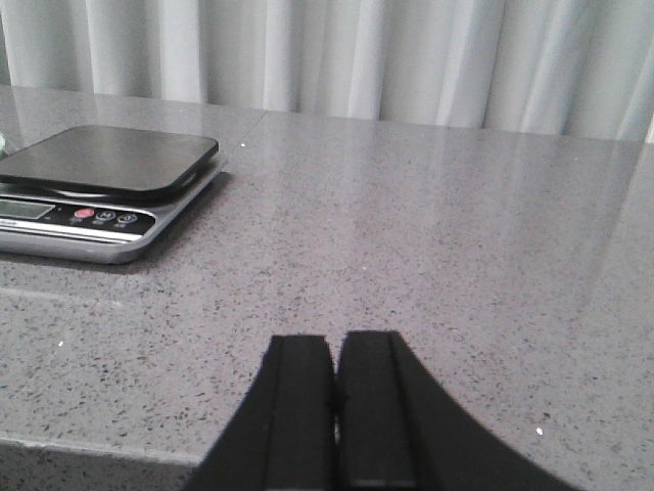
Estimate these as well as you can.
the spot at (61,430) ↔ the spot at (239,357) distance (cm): 8.0
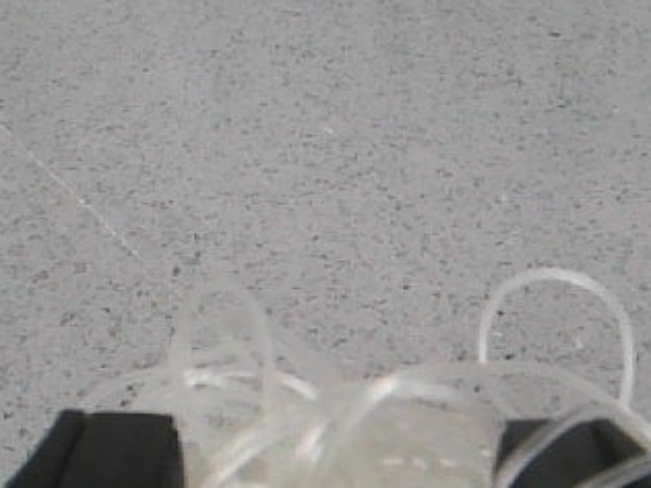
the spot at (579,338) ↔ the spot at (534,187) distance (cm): 7.0
